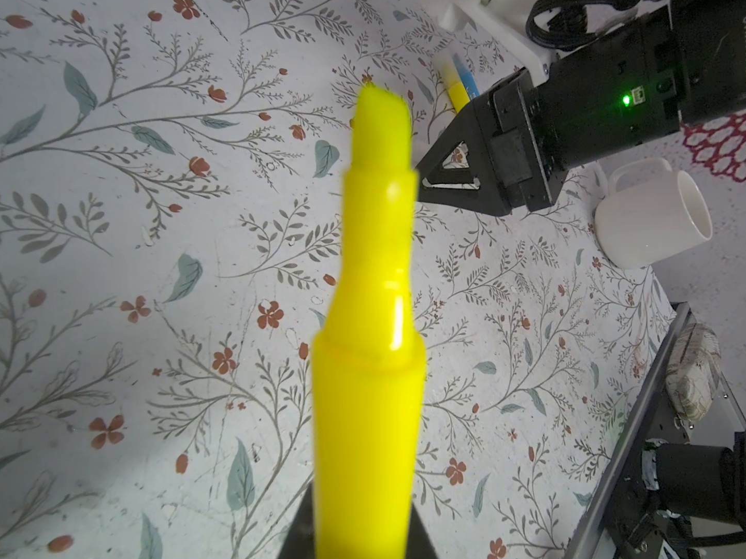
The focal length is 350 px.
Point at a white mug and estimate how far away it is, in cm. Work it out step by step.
Position in the image: (653, 219)
Endpoints: (596, 231), (698, 190)
Size in pixels = √((698 - 596)² + (231 - 190)²) = 110 px
Physical size ≈ 13.0 cm
Distance from the camera = focal length × physical size / size in pixels = 350 × 13.0 / 110 = 41.4 cm
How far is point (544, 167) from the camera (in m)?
0.196
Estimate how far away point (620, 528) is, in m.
0.310
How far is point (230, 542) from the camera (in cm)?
16.8
